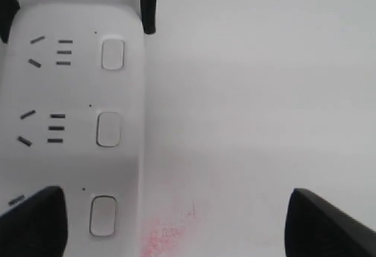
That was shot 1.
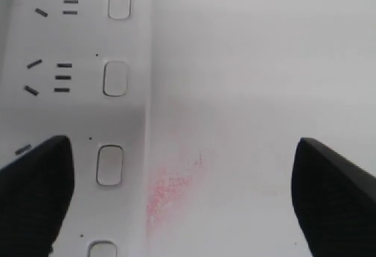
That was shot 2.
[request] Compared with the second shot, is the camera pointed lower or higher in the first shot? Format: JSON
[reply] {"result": "higher"}
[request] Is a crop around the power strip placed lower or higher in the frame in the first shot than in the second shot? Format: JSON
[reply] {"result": "lower"}
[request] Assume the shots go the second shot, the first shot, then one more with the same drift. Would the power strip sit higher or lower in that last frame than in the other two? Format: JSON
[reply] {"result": "lower"}
